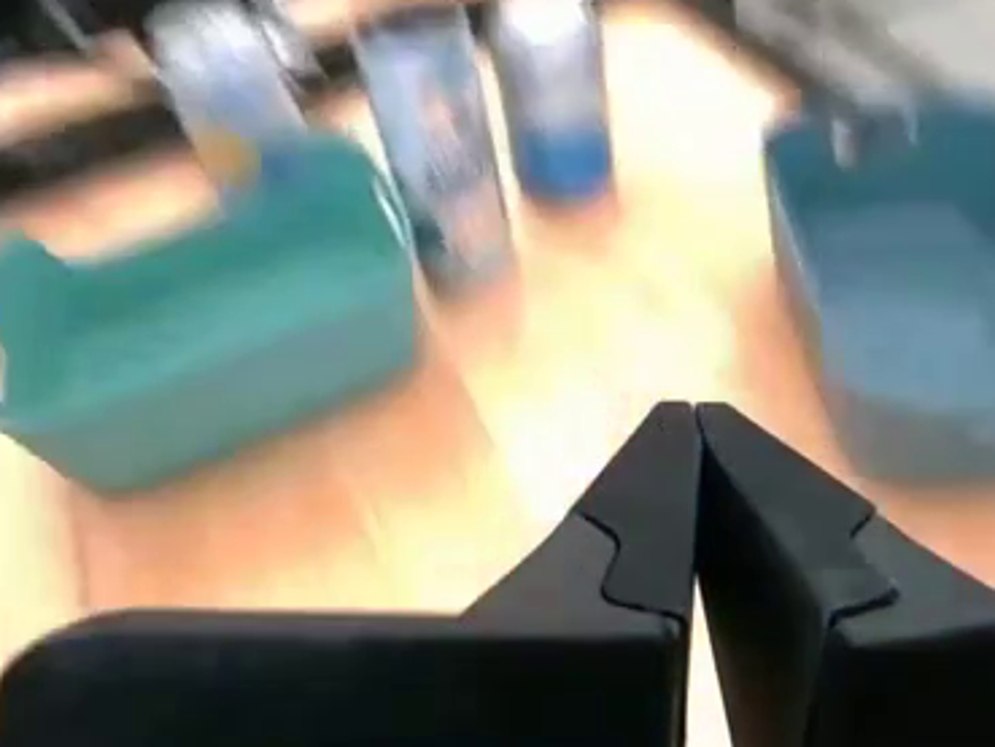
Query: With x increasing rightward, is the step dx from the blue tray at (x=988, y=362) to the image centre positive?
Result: no
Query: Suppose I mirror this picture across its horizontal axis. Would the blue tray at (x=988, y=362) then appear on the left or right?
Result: right
